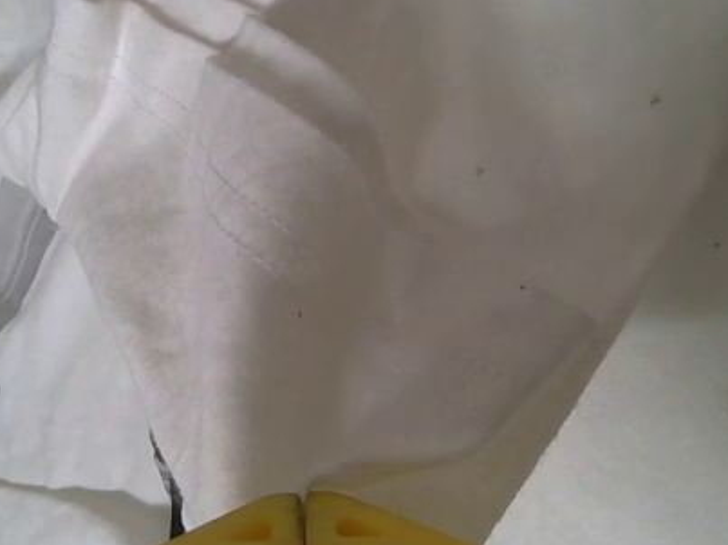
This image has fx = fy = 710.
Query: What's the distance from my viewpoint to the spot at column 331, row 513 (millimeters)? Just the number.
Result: 84
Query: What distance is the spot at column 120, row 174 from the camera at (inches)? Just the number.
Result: 6.8
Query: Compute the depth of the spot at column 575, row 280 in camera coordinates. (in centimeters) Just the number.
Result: 12.9
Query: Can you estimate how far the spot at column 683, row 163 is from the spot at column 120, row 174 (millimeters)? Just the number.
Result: 125
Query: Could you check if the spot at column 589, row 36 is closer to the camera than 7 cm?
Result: Nope.
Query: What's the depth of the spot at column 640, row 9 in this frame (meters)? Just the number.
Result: 0.117
